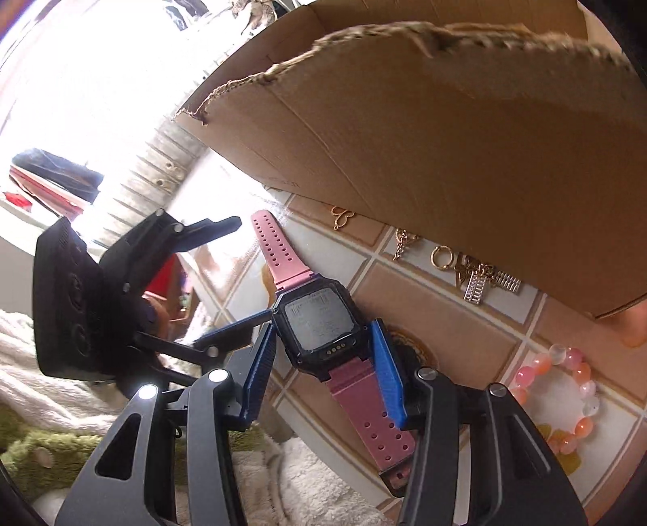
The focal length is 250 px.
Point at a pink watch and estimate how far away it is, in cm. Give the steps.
Location: (318, 320)
Opposite edges: (301, 371), (367, 329)
Size in the image = √((367 - 301)² + (371 - 329)²) = 78 px
Actual size ≈ 4.0 cm
Distance from the camera = focal length × actual size / size in the image = 250 × 4.0 / 78 = 12.8 cm
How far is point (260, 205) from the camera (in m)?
0.247
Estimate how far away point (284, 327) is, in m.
0.132
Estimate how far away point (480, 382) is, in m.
0.096
